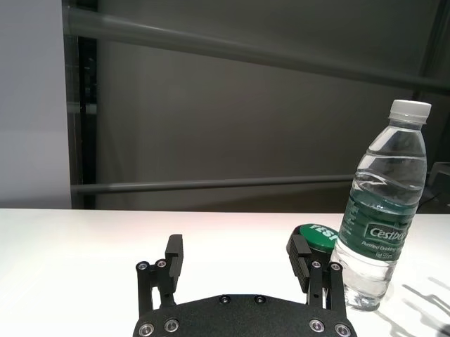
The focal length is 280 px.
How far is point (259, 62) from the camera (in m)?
0.651
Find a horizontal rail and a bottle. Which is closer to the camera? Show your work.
Horizontal rail: pixel (86, 24), depth ~ 47.5 cm
Bottle: pixel (388, 184), depth ~ 25.4 cm
Depths: 25.4 < 47.5
Closer to the camera: bottle
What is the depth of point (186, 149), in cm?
84.9
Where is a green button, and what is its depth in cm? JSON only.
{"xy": [320, 238], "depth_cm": 35.7}
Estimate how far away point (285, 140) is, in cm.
96.3
